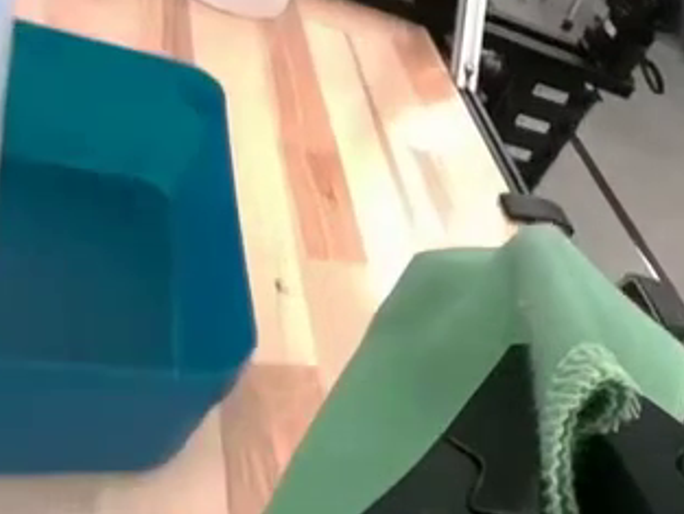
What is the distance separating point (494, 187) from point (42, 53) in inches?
12.27

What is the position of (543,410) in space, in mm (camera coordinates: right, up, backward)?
(23, -18, -78)

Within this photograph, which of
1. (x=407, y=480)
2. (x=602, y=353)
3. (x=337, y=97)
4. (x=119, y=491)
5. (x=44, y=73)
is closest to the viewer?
(x=407, y=480)

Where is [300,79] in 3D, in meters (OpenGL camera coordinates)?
(-0.028, 0.130, -0.538)

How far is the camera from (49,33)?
1.115ft

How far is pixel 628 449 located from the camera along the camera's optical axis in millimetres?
67

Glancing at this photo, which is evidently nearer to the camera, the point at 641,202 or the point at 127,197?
the point at 127,197

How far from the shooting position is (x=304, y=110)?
50.9cm

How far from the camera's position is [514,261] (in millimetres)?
124

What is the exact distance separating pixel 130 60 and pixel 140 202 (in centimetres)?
6.9

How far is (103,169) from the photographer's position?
1.269ft

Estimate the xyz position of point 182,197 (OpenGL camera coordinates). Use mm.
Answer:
(-77, 29, -376)

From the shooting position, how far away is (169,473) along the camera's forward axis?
0.920 ft

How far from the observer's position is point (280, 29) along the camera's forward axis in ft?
1.924

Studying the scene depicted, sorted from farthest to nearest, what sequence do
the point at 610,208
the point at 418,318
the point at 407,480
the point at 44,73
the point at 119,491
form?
1. the point at 610,208
2. the point at 44,73
3. the point at 119,491
4. the point at 418,318
5. the point at 407,480

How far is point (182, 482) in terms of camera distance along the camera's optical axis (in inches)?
10.97

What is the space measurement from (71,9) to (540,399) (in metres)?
0.483

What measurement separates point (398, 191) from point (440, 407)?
366mm

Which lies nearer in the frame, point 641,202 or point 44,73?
point 44,73

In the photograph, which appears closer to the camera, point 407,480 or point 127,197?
point 407,480

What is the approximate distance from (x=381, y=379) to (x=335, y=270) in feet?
0.853

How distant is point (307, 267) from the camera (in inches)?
15.38

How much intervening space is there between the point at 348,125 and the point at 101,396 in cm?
32.4
